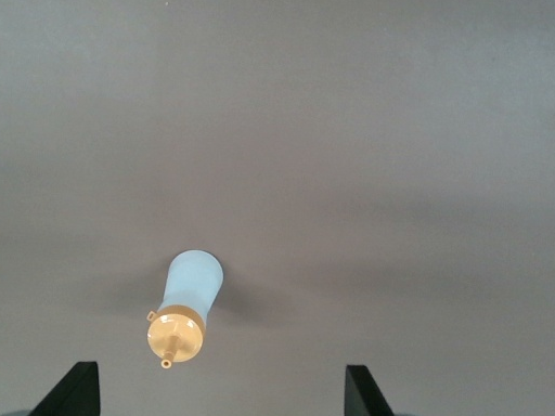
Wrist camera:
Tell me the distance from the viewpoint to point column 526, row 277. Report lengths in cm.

56.8 cm

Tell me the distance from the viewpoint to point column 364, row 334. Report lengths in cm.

57.6 cm

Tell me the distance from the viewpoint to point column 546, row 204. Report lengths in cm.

54.4 cm

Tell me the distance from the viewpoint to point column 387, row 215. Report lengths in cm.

53.6 cm

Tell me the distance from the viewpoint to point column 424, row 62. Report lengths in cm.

49.4 cm

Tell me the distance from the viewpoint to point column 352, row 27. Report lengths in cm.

48.0 cm

